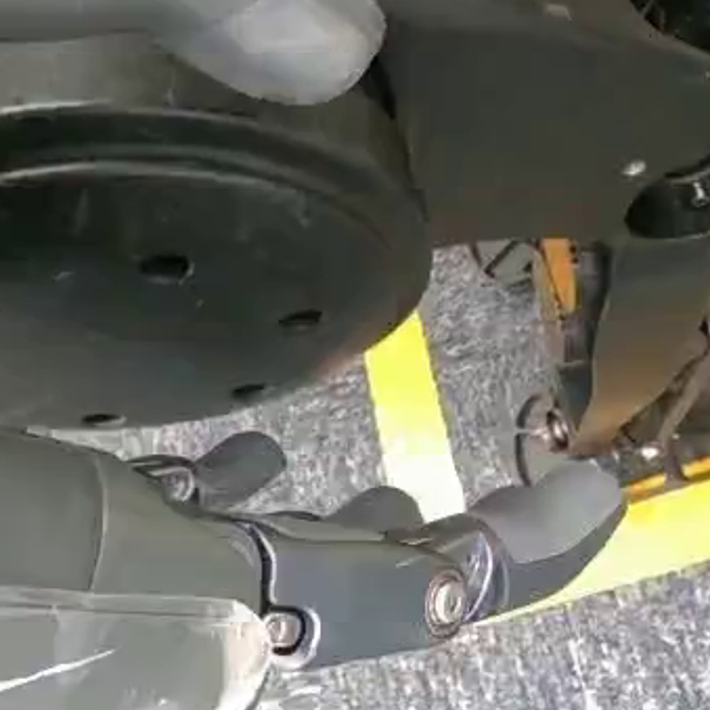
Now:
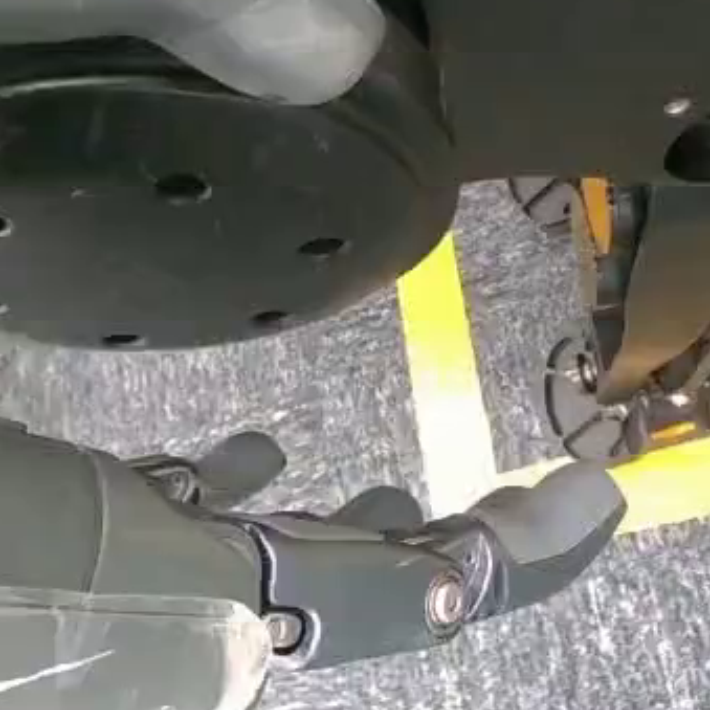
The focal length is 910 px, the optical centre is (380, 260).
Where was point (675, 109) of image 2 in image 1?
[632, 171]
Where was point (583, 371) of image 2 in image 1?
[553, 429]
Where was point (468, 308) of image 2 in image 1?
[435, 371]
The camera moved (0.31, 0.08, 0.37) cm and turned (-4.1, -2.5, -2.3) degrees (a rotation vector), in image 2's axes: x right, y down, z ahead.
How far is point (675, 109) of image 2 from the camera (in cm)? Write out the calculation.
Match in image 1: (632, 171)
Lens distortion: small
Corrected for the turn = (632, 171) rotated by (4.1, 2.5, 2.3) degrees = (683, 114)
Shift in x = 683 - 675 = 8 px, too small to triangulate
Depth by eye: about 23.8 cm
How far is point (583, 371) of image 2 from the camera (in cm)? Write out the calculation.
Match in image 1: (553, 429)
Lens distortion: small
Corrected for the turn = (553, 429) rotated by (4.1, 2.5, 2.3) degrees = (587, 371)
Shift in x = 587 - 583 = 4 px, too small to triangulate
Depth by eye: about 61.6 cm
